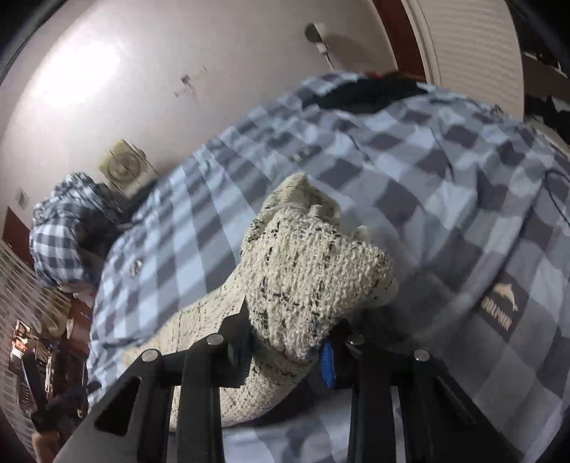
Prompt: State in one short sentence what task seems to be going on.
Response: A cream knitted garment is being handled on a bed, perhaps to fold it.

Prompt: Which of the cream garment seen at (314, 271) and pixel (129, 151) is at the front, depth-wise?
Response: cream garment seen at (314, 271)

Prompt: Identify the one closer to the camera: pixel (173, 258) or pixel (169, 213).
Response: pixel (173, 258)

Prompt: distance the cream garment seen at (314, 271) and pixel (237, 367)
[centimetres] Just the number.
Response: 4.9

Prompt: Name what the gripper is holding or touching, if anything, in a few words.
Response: A cream knitted fabric item

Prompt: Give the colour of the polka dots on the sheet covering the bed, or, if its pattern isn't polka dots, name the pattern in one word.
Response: Checked

